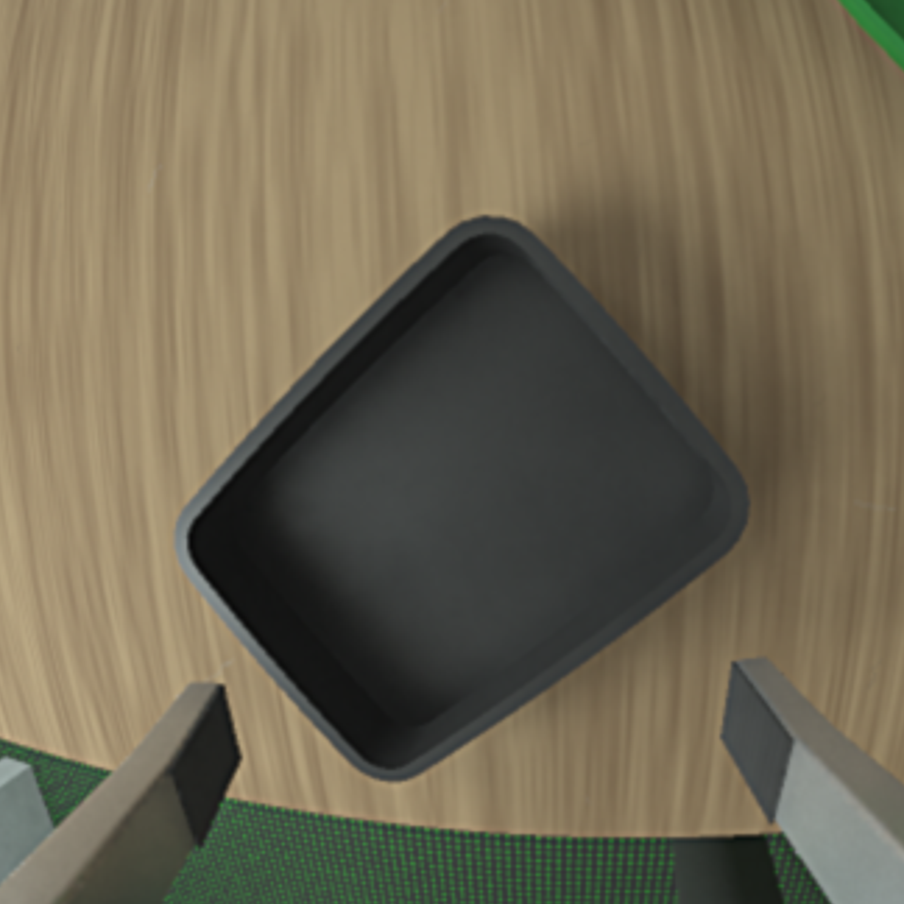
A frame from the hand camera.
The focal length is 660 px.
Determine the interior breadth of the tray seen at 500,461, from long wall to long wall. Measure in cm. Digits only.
8.3
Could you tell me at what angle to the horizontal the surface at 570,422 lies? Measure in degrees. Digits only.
0
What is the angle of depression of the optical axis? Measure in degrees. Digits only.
76
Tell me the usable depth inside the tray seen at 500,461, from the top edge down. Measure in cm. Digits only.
2.4
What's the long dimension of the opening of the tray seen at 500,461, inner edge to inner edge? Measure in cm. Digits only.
11.2
